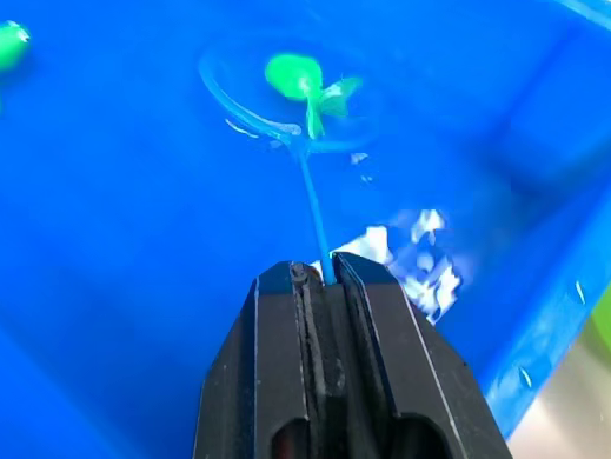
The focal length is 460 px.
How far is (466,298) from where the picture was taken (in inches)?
6.54

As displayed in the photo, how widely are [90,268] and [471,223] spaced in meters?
0.14

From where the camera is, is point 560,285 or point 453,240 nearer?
point 560,285

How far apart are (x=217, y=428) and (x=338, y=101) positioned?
149 millimetres

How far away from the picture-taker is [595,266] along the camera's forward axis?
0.351 ft

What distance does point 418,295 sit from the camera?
0.17 metres

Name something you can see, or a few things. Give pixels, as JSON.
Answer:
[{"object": "little blue net", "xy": [263, 99]}]

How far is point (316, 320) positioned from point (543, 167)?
146 mm

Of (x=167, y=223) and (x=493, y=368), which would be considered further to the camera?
(x=167, y=223)

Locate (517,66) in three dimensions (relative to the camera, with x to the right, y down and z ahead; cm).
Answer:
(7.3, -5.6, 16.2)

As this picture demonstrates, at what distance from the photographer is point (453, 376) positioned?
6.1 cm

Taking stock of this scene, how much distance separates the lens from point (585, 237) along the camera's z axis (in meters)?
0.11

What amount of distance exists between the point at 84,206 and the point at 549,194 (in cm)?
17.6

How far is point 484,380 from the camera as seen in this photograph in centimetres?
9.3

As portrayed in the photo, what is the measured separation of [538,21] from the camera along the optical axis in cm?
14.7

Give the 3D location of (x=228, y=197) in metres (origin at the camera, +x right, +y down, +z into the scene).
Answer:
(-0.028, -0.012, 0.171)

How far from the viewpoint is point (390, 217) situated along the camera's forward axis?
6.93 inches

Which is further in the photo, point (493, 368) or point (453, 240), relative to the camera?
point (453, 240)
